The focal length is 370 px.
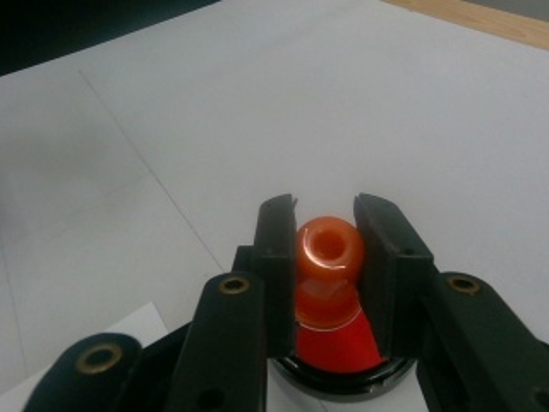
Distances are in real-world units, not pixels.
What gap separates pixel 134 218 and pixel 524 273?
200mm

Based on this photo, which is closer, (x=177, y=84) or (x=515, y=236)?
(x=515, y=236)

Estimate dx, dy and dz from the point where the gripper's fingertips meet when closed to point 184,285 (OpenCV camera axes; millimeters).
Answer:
(-57, 32, 69)

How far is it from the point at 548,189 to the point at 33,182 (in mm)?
311

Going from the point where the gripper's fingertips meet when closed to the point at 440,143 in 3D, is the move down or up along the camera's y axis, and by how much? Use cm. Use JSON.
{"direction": "up", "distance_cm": 4.5}

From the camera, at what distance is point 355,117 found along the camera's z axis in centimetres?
25.4

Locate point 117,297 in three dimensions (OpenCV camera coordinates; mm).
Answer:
(-75, 44, 182)

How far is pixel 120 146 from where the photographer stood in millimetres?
269

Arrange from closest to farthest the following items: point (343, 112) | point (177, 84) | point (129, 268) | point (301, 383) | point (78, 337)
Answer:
point (301, 383) < point (78, 337) < point (129, 268) < point (343, 112) < point (177, 84)

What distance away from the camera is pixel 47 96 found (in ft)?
1.10

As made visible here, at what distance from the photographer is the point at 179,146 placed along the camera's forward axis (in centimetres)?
25.9

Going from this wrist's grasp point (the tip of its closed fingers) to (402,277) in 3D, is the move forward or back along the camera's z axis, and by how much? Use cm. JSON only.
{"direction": "back", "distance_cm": 4.0}

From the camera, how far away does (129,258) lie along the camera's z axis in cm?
19.8

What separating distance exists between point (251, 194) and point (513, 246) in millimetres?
137

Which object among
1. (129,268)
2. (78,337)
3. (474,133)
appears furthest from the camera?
(474,133)

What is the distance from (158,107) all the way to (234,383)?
28.3 centimetres

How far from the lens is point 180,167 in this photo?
24.4 cm

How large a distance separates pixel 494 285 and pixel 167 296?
0.486 feet

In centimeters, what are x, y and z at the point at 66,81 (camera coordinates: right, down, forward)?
(-19.1, -11.5, 35.0)

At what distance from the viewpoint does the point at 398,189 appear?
0.20 m

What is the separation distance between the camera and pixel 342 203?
0.663 feet

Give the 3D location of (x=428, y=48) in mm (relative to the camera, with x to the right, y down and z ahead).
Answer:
(129, -132, 305)

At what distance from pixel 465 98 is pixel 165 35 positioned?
0.30 metres

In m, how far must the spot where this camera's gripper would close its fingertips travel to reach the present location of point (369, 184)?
0.11

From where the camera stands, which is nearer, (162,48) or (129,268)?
(129,268)

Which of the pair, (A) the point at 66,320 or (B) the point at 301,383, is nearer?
(B) the point at 301,383

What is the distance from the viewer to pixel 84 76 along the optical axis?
1.158 ft
